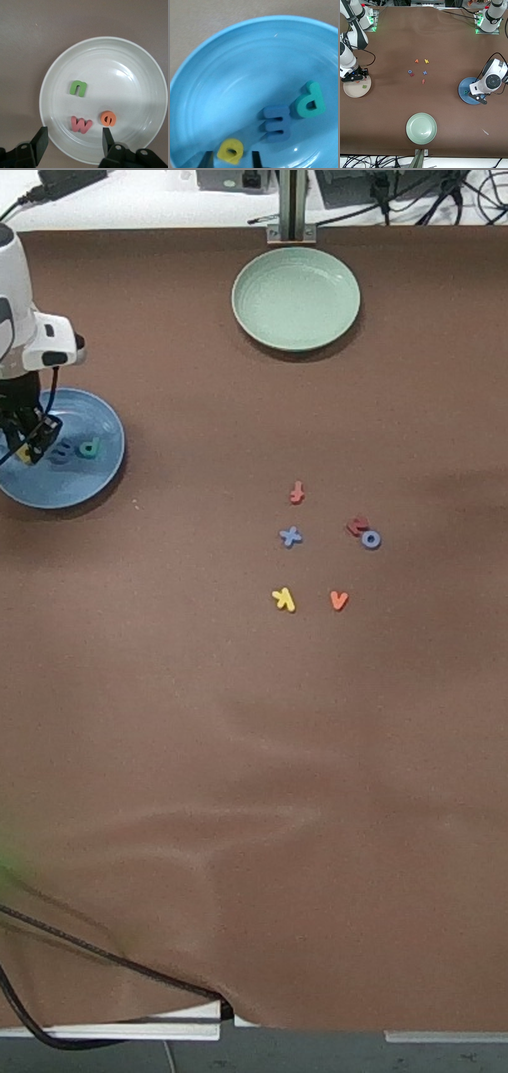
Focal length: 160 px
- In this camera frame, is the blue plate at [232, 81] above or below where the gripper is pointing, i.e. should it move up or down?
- Up.
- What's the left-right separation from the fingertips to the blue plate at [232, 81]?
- Just about 0.002 m right.
